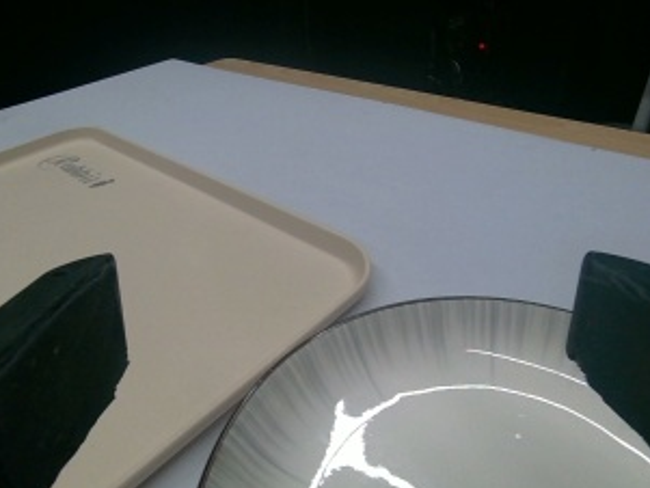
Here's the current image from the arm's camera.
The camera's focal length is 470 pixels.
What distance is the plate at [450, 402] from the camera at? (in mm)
190
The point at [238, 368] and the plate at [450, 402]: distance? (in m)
0.092
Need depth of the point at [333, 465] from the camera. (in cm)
16.9
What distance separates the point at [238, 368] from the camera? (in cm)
21.2
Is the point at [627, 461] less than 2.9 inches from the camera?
no
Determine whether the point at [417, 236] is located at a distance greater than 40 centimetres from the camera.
no
